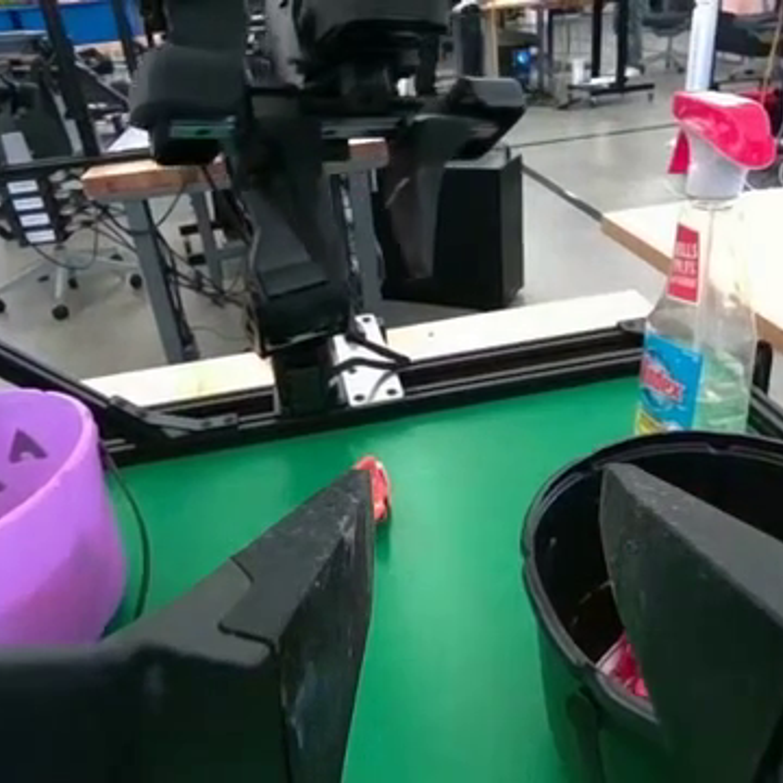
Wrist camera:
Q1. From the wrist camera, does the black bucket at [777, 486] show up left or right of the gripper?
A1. right

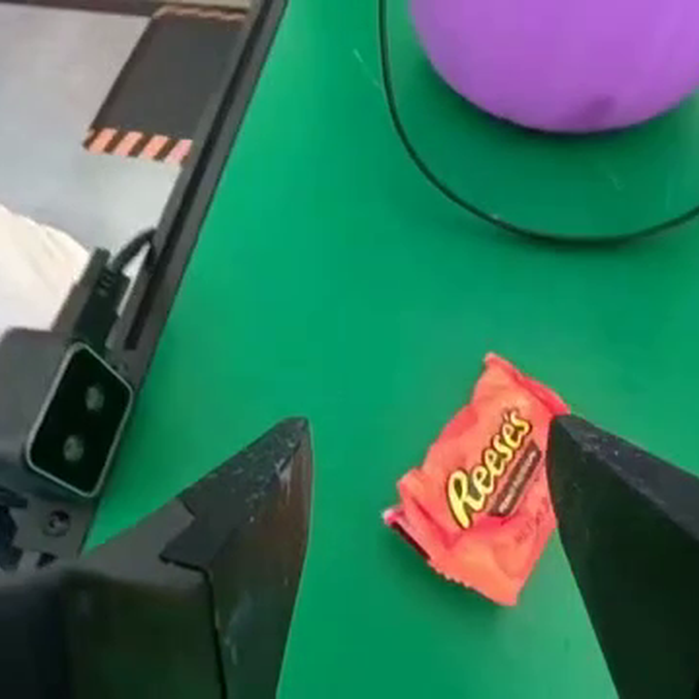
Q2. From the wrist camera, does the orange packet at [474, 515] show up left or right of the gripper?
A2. right

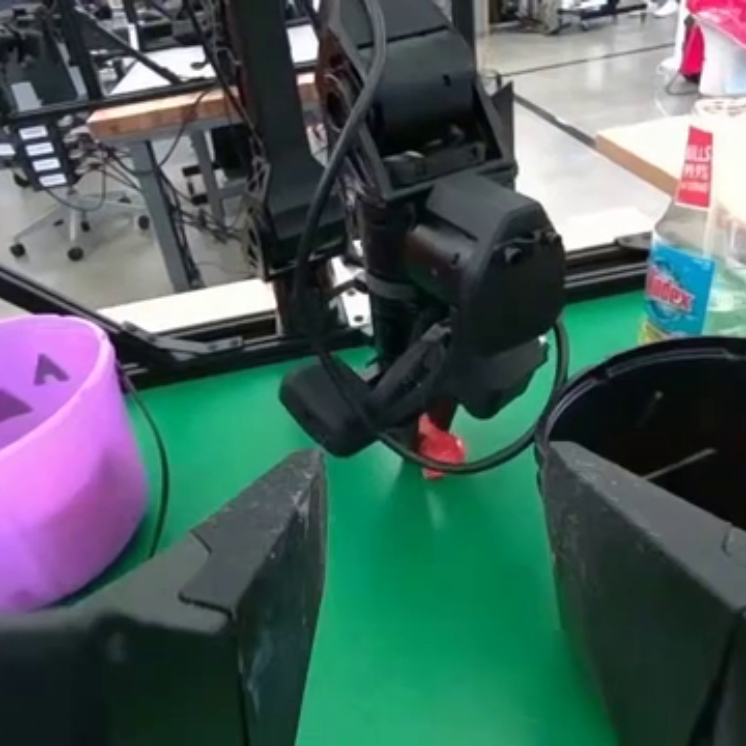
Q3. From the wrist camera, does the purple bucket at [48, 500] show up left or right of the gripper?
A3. left

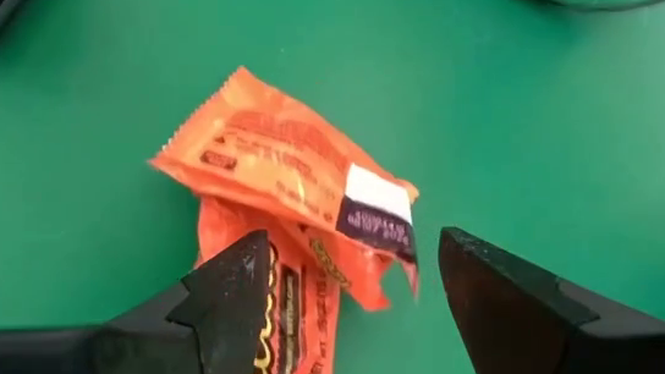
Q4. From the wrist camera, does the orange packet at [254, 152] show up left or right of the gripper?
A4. left

